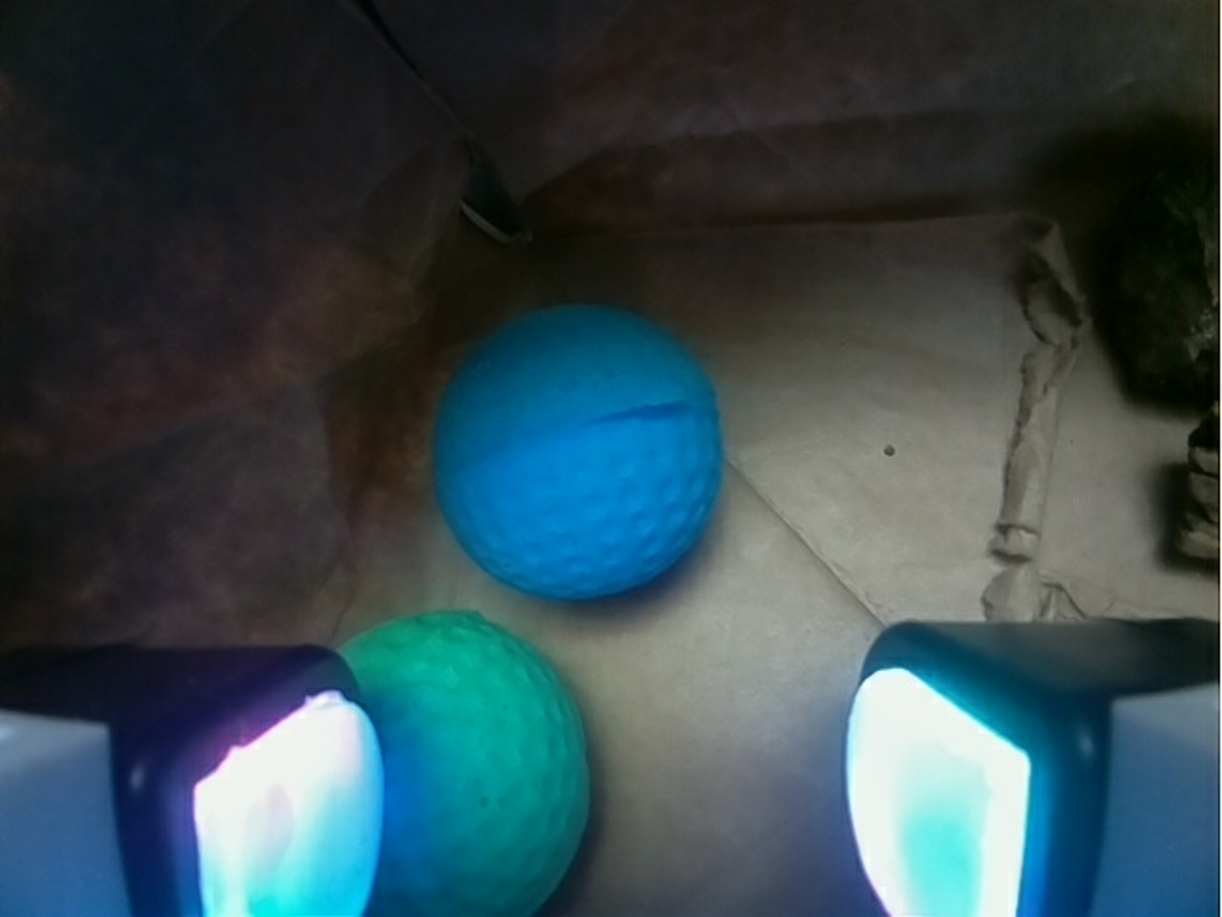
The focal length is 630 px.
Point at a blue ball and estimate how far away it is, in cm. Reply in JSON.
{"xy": [579, 430], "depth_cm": 8.0}
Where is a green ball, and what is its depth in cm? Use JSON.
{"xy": [478, 721], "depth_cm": 7.6}
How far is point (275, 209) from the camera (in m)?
0.083
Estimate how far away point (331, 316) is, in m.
0.095
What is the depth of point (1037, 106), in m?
0.094
